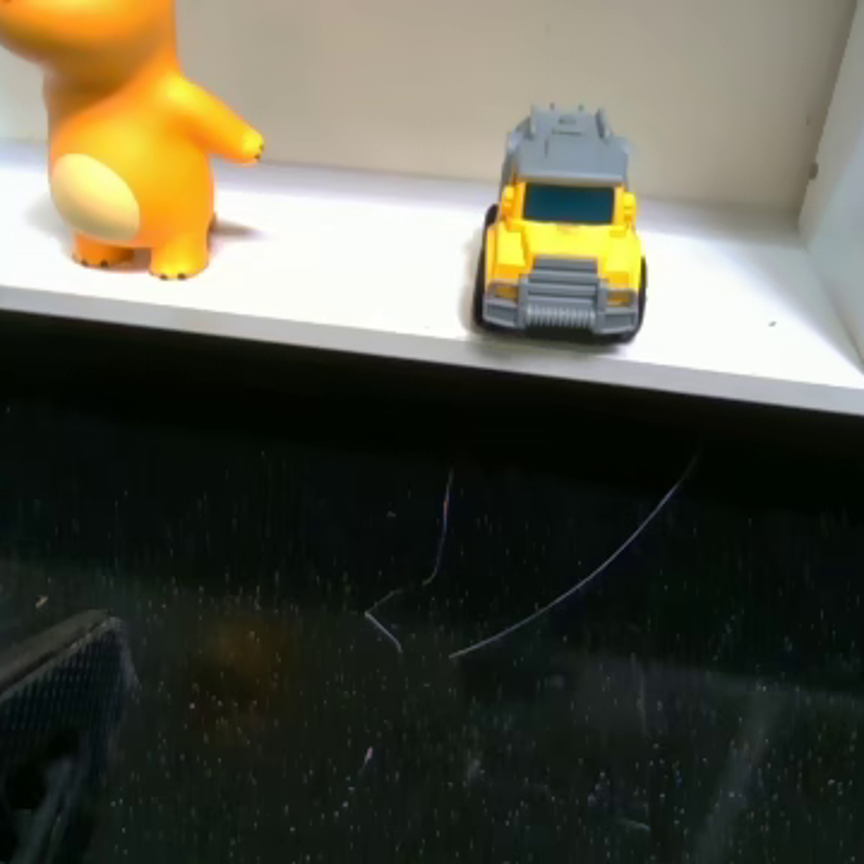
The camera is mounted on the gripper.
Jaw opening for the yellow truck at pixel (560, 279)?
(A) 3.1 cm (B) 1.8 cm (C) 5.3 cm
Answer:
(C) 5.3 cm
